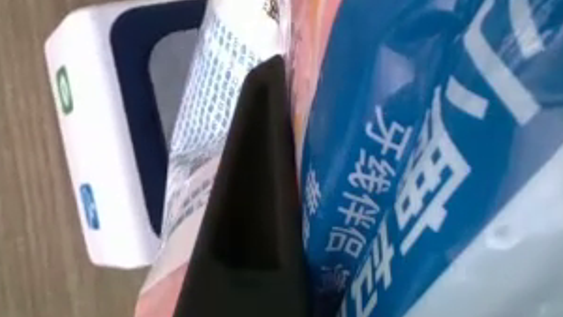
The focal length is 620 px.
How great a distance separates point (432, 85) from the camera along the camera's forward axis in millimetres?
65

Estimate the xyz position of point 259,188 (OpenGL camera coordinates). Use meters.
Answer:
(-0.003, -0.004, -0.090)

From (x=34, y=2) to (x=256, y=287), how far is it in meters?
0.214

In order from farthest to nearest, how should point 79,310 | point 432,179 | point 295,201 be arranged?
point 79,310, point 295,201, point 432,179

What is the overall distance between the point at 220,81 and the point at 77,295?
0.494 ft

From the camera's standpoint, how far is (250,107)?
0.100m

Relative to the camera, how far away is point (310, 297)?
0.255 ft

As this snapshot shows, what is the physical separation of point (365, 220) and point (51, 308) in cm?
20.9

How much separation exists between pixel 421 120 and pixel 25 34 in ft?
0.727

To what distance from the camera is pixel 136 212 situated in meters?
0.209

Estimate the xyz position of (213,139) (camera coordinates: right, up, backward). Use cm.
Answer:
(-1.6, 0.4, -13.9)

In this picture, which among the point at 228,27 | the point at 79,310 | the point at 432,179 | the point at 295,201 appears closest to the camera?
the point at 432,179

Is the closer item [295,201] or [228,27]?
[295,201]

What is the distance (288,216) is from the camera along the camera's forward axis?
0.084m

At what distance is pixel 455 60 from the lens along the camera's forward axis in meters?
0.062

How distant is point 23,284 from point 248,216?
7.44 inches

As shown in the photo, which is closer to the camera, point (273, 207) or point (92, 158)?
point (273, 207)

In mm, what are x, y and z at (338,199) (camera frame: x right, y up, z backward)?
(7, -5, -76)

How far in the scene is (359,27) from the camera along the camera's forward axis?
0.073 metres

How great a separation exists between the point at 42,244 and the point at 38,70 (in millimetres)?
72

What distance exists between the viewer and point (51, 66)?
0.240 m

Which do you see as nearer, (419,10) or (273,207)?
(419,10)

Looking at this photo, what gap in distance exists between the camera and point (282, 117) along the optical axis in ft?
0.321
